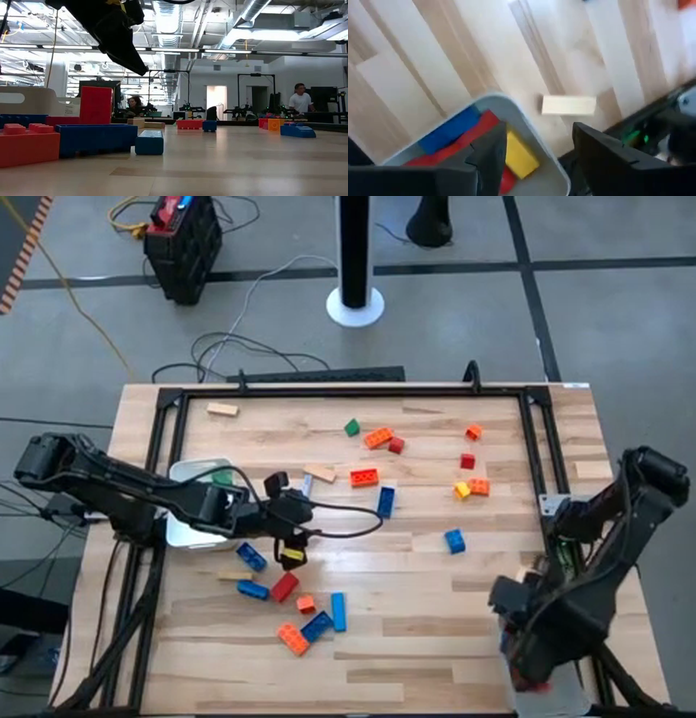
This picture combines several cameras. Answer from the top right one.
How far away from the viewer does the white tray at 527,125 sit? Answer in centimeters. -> about 24.2cm
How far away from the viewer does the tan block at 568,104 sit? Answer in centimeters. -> about 23.6cm
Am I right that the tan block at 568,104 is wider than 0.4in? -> yes
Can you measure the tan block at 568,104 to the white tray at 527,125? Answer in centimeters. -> about 6.3cm
